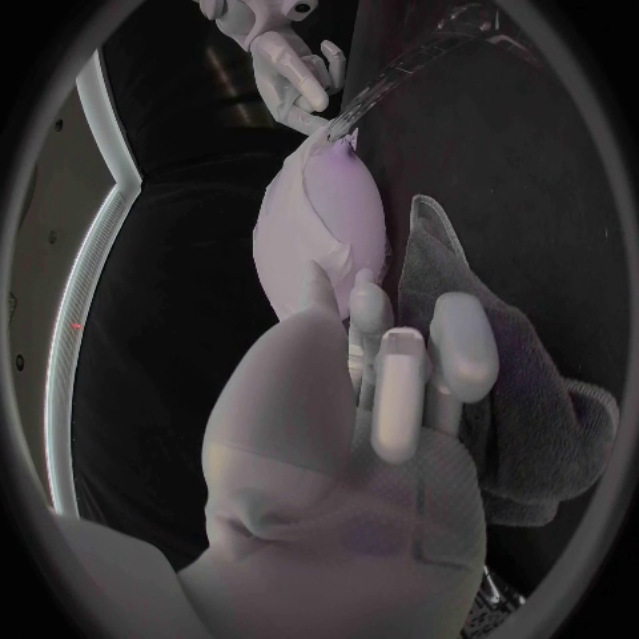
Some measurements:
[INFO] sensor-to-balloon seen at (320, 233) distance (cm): 14
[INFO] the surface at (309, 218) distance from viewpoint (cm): 14
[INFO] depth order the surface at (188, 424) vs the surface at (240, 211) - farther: surface at (240, 211)
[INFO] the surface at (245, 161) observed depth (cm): 96
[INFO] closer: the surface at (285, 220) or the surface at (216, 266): surface at (285, 220)
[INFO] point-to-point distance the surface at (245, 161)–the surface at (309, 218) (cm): 124
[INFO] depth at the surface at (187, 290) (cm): 70
